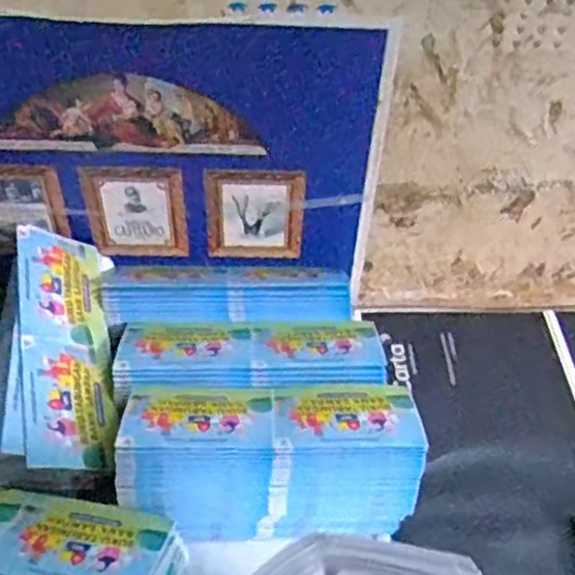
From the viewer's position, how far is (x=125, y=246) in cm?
93.8

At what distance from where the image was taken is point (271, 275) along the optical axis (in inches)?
35.00

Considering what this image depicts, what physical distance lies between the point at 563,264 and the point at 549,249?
40 millimetres

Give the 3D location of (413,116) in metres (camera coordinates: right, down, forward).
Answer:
(0.145, -0.198, 0.803)

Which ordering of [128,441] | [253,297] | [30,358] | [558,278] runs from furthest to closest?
[558,278]
[253,297]
[30,358]
[128,441]

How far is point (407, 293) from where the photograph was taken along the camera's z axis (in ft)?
3.301

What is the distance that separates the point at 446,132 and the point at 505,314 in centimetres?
32.2

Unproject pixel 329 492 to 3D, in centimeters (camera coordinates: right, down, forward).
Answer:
(4.3, 21.3, 72.2)

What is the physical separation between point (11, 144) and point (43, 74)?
0.101 m

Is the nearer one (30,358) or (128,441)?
(128,441)

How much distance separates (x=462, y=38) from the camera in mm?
735

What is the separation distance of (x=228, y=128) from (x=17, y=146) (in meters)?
0.247

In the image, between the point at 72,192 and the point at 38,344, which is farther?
the point at 72,192

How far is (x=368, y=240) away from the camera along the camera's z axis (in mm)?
941

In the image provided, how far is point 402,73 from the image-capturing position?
0.763 meters

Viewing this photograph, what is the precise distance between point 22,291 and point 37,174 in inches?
5.93

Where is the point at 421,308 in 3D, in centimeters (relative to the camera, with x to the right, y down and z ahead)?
(19.6, 3.1, 101.9)

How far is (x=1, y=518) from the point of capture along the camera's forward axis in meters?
0.692

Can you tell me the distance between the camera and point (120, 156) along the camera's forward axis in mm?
842

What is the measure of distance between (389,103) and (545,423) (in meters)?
0.459

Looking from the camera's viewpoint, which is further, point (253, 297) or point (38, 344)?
point (253, 297)

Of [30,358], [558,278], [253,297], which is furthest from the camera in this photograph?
[558,278]

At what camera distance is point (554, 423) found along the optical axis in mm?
901
